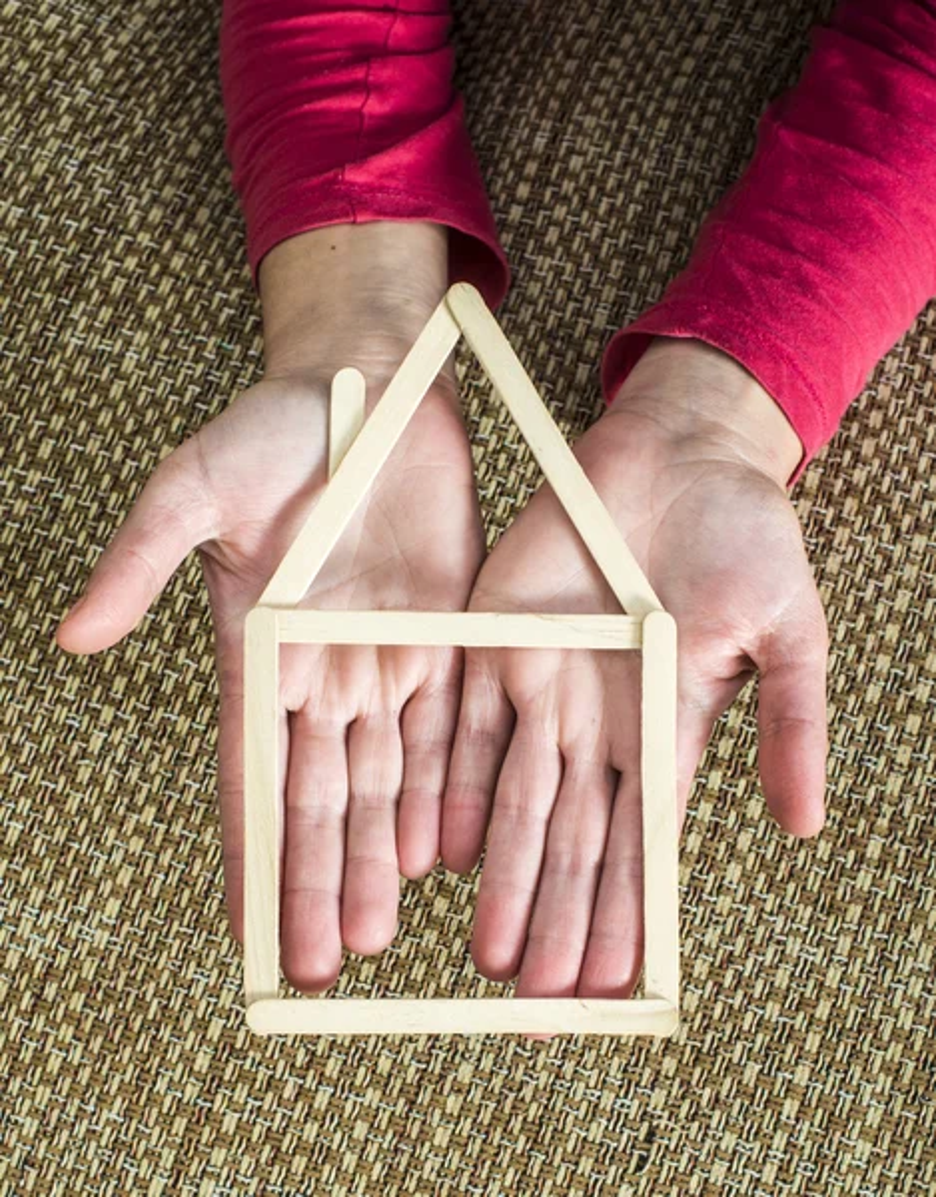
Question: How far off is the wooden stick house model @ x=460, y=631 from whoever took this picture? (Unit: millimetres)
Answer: approx. 542 mm

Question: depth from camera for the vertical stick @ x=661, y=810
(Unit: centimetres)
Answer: approx. 53.9 cm

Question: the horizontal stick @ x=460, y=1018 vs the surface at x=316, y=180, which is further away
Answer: the surface at x=316, y=180

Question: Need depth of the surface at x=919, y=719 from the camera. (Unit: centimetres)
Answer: approx. 63.2 cm

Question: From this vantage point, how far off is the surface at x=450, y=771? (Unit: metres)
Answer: approx. 0.568 m

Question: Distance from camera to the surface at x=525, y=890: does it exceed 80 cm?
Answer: no

